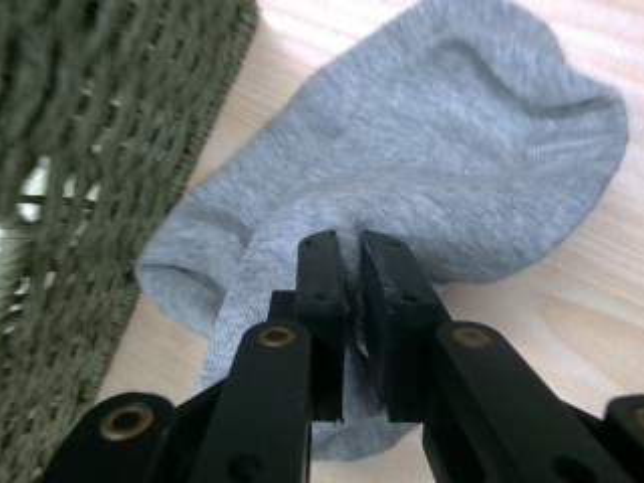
Say the depth of the point at (x=61, y=331). No need to be exact.
Somewhere near 13 cm.
does the grey sock located at (x=449, y=151) sit further than 20 cm away from the lens
nope
What's the distance to the point at (x=415, y=53) from the camera position? No need to be exact.
It's 14 cm away.
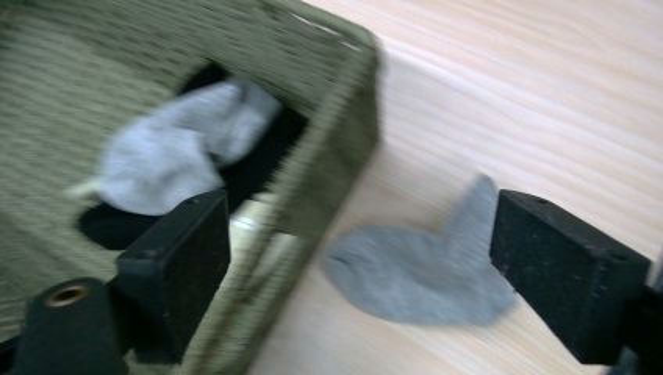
Say the depth of the basket wall located at (x=344, y=132). No need to be exact.
Somewhere near 15 cm.
does the grey sock located at (x=422, y=274) sit further than 14 cm away from the lens
yep
What's the distance to the point at (x=416, y=153) from the camera position? No need to be exact.
It's 24 cm away.
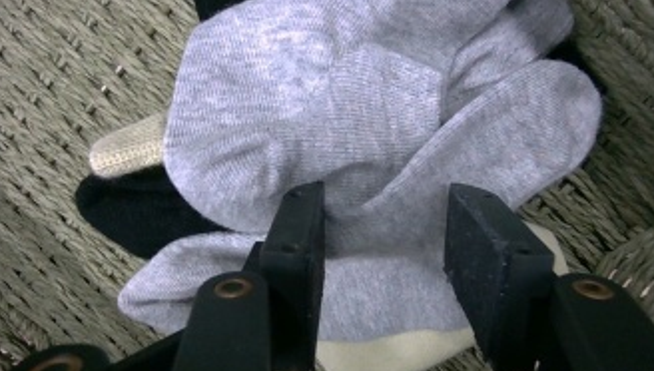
Say the depth of the black sock located at (x=124, y=214). No need to be exact.
Somewhere near 13 cm.
does the grey sock located at (x=365, y=140) sit further than 14 cm away from the lens
nope
What's the distance to the point at (x=314, y=88) from the camera position? No need to be exact.
It's 10 cm away.
